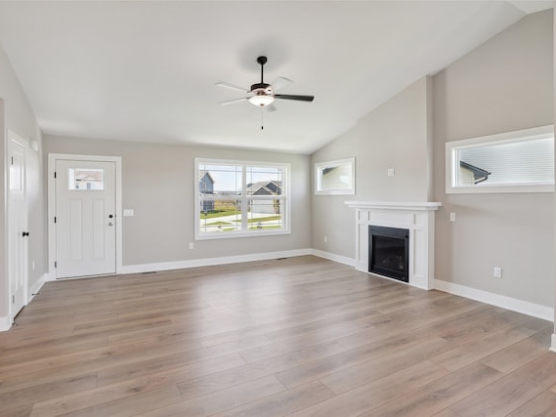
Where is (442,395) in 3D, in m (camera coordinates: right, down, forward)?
(1.12, 1.28, 2.14)

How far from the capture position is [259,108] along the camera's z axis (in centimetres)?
483

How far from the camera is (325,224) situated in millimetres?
6916

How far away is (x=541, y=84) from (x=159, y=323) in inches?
195

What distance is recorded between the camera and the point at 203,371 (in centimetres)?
237

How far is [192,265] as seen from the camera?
599 centimetres

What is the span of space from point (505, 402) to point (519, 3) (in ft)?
12.6

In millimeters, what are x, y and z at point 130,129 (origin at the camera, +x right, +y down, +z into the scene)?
(-2458, -1317, 5038)

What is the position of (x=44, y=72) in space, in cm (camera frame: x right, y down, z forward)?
(-269, -156, 346)

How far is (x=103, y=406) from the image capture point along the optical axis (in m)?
1.95

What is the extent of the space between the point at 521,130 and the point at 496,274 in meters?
1.76

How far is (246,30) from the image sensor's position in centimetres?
313

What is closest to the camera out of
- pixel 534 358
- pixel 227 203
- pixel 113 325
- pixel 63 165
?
pixel 534 358

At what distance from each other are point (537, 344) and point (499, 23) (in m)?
3.51

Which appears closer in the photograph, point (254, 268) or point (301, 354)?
point (301, 354)

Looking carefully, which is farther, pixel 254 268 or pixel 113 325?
pixel 254 268

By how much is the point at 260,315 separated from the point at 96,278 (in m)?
3.26

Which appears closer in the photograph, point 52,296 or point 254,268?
point 52,296

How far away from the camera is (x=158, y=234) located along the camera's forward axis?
225 inches

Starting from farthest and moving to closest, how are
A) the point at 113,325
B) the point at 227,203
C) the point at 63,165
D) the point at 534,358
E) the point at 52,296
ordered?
the point at 227,203 > the point at 63,165 > the point at 52,296 > the point at 113,325 > the point at 534,358

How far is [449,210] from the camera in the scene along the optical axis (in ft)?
14.5

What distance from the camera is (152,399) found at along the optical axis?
2028 millimetres

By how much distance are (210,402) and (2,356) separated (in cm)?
197
